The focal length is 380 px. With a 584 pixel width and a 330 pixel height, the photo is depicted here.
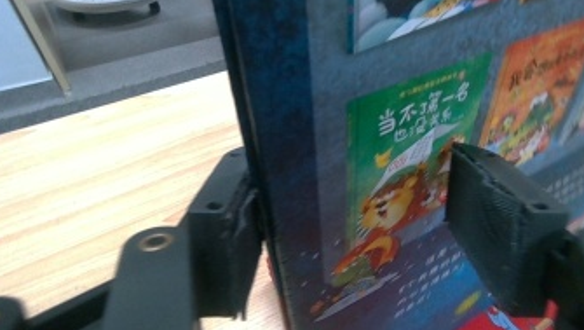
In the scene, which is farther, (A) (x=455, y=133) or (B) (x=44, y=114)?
(B) (x=44, y=114)

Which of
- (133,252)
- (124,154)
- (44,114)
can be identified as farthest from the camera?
(44,114)

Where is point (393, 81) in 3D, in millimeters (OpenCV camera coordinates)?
(20, -17, 73)

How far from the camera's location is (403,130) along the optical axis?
8.3 cm

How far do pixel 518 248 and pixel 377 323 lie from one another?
102 mm

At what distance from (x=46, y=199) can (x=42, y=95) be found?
4.070 ft

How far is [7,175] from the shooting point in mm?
360

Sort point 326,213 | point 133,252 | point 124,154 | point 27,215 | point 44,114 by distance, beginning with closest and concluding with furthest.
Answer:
point 133,252 → point 326,213 → point 27,215 → point 124,154 → point 44,114

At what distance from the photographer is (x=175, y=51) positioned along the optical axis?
1597 mm

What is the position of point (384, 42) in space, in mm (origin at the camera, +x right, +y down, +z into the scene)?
(17, -22, 67)

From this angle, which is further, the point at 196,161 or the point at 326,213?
the point at 196,161

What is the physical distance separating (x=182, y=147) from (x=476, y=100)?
1.093 ft

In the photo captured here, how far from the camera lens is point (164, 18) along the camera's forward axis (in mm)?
1785

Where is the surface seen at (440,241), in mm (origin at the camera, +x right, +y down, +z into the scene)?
(55, 28, 137)

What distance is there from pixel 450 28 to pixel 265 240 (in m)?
0.060

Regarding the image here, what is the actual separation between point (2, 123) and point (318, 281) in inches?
60.58

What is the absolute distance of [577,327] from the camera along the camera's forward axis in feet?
0.197

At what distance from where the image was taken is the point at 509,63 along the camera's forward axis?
87mm

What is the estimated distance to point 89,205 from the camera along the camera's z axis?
33.6cm

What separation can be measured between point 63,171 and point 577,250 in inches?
15.64

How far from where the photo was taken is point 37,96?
4.449 feet

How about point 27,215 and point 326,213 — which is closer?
point 326,213

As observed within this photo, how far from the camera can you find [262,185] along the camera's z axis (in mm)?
75
